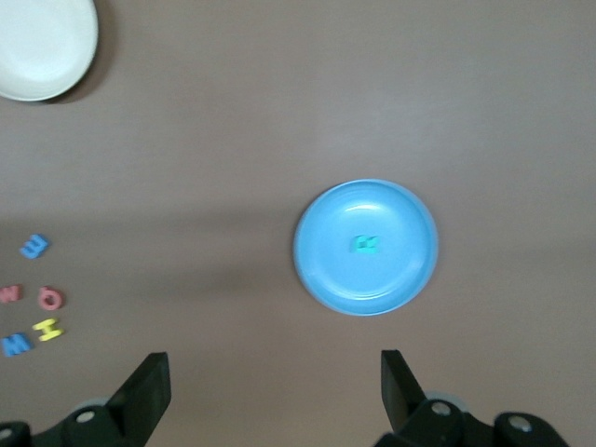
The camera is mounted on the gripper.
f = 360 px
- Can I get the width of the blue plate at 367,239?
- 0.201 meters
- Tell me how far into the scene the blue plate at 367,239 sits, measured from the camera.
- 0.523 meters
